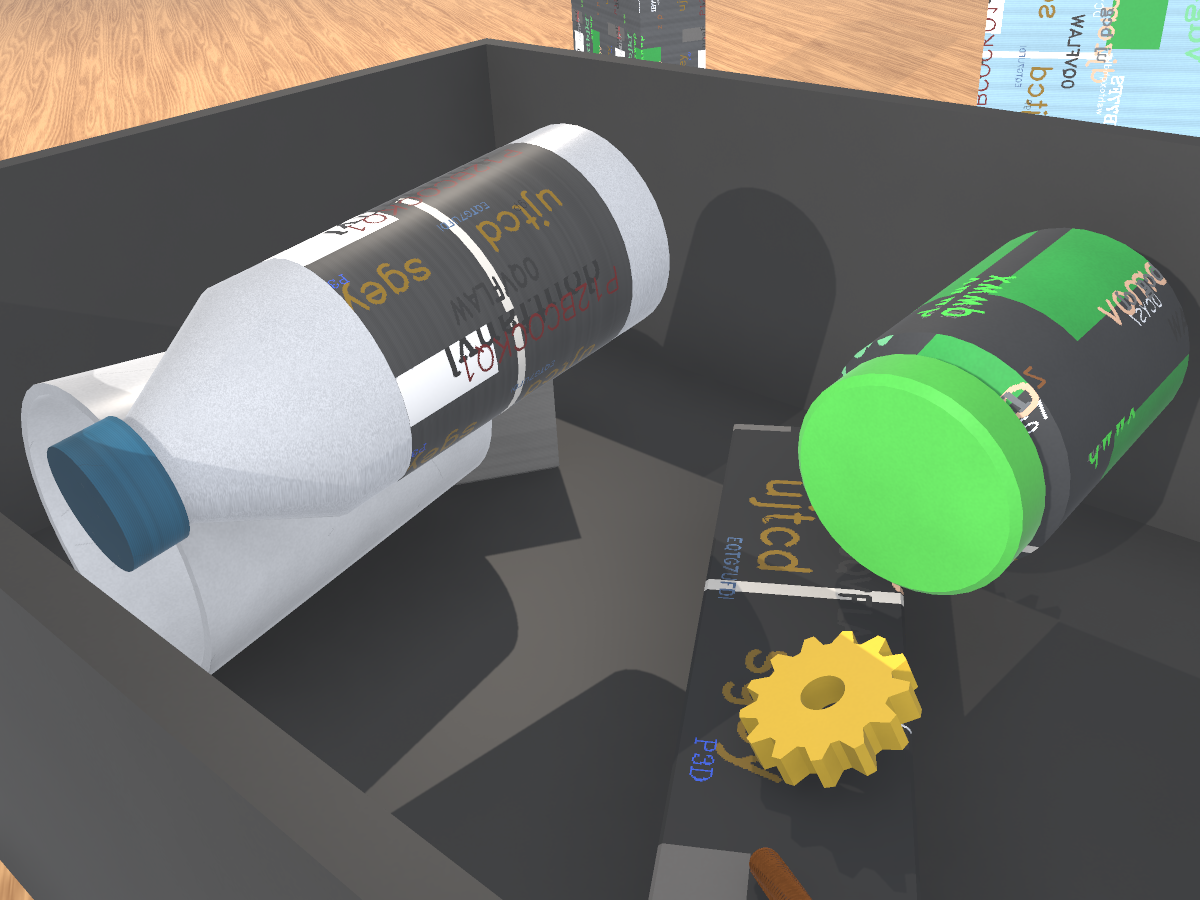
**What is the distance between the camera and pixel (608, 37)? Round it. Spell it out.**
fifty-nine centimetres

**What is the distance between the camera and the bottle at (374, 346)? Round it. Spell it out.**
twenty-four centimetres

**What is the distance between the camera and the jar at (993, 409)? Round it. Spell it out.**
twenty-five centimetres

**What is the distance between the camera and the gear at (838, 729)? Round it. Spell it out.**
twenty-two centimetres

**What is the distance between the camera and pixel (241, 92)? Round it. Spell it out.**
ninety-four centimetres

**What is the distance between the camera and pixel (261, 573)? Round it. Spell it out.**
twenty-nine centimetres

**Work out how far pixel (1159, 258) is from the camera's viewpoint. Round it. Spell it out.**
thirty-two centimetres

